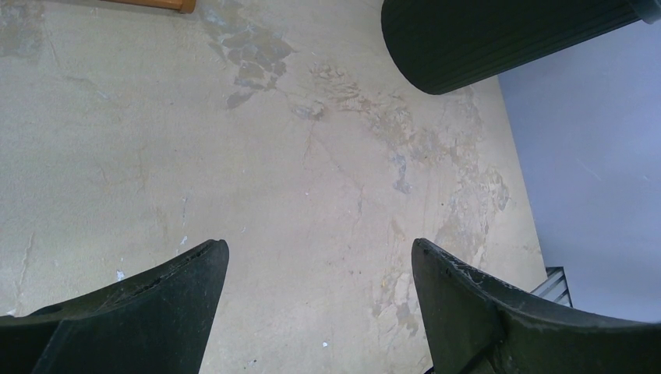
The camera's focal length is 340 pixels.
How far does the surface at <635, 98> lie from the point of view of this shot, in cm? roughly 54.9 cm
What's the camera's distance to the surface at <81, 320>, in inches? roughly 2.5 in
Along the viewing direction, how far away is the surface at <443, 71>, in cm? roughly 47.4 cm
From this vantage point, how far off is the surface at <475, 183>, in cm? roughly 57.4 cm
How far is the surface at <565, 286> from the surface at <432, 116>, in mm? roughly 482 mm
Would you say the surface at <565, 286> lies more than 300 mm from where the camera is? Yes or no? yes
